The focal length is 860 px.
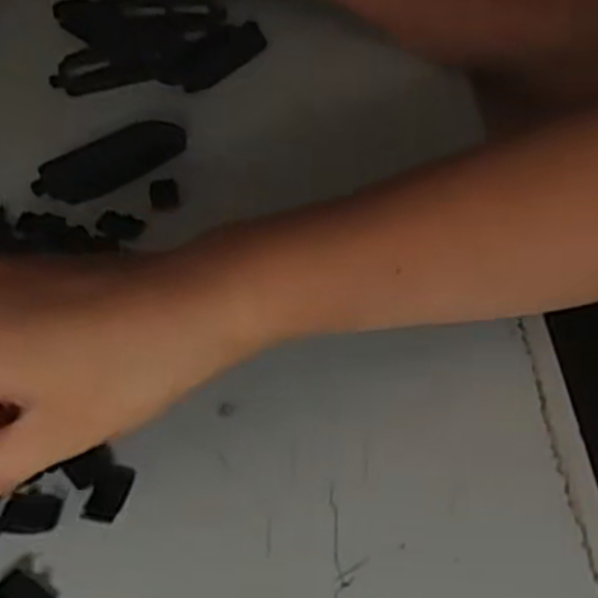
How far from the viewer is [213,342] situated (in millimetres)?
280

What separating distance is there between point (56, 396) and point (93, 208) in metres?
0.173

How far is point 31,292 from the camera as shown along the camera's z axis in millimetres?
278

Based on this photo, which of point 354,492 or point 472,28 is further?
point 472,28

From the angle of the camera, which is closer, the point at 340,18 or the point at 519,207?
the point at 519,207

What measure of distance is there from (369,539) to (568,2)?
294 mm

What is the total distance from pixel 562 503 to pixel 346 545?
3.12 inches

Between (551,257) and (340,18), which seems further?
(340,18)

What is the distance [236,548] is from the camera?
0.979 feet

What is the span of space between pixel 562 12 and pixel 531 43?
2.5cm

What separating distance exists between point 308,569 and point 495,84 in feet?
1.022

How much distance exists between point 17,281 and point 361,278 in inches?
4.26

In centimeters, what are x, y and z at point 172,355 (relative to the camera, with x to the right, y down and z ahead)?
(-3.9, 1.9, 27.7)

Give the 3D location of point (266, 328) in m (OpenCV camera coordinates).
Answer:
(-0.010, 0.010, 0.283)

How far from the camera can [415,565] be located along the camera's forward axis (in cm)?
28.7

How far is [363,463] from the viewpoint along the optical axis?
0.316 m

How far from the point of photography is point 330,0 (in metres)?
0.504

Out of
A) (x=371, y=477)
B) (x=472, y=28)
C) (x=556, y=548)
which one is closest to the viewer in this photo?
(x=556, y=548)

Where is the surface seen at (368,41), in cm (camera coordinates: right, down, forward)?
(4.2, -14.7, 50.5)

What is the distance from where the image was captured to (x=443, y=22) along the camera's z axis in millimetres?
478

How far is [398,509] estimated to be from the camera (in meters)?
0.303

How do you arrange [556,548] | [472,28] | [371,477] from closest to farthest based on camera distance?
[556,548]
[371,477]
[472,28]

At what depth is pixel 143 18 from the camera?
20.90 inches
